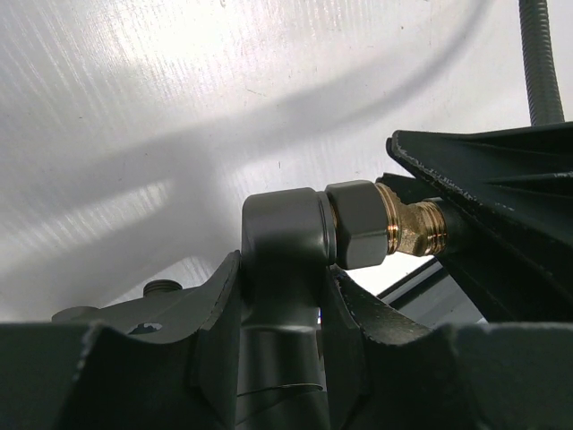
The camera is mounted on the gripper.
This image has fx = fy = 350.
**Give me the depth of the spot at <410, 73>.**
Approx. 22.7 cm

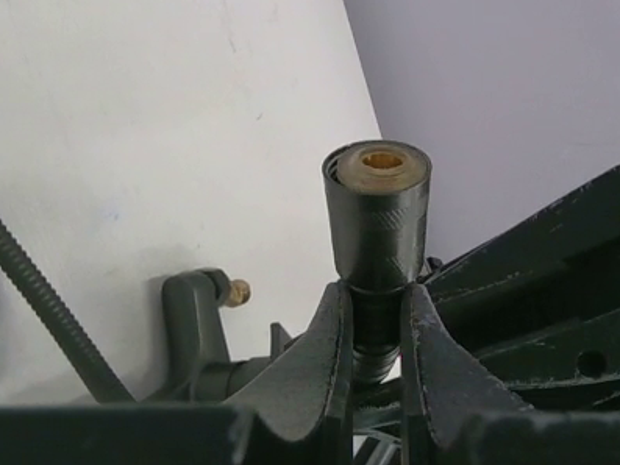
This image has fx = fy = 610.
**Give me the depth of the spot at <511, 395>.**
Approx. 8.1 cm

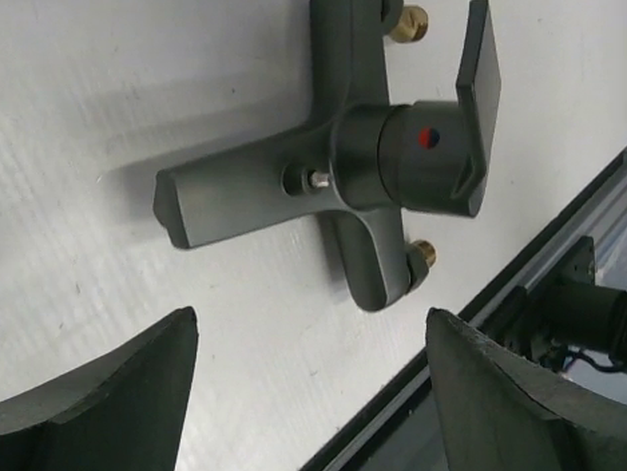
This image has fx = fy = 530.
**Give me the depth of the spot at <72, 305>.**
Approx. 20.7 cm

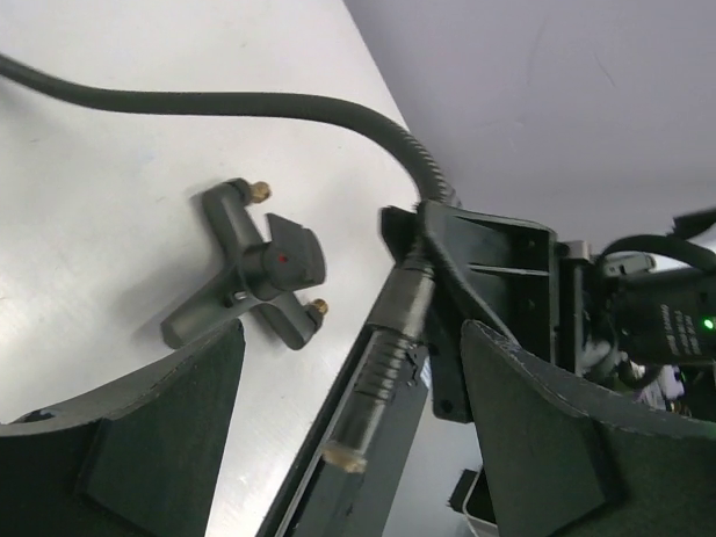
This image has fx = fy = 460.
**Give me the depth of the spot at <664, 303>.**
Approx. 25.0 cm

